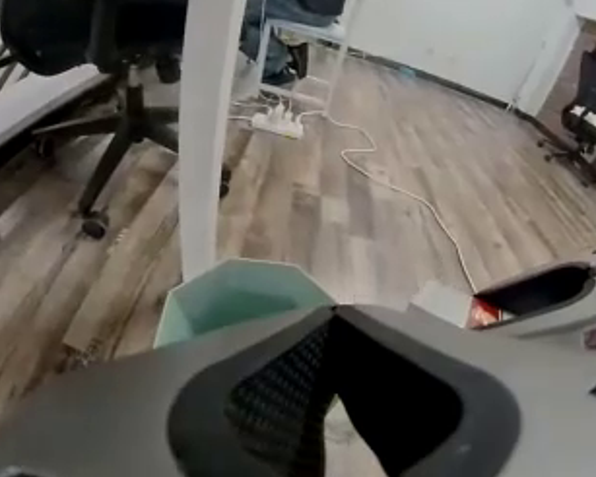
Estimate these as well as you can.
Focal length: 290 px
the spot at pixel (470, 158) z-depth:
1.49 m
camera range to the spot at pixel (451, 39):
2.27 m
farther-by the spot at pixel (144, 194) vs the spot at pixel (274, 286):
0.36 m
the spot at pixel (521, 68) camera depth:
2.34 m
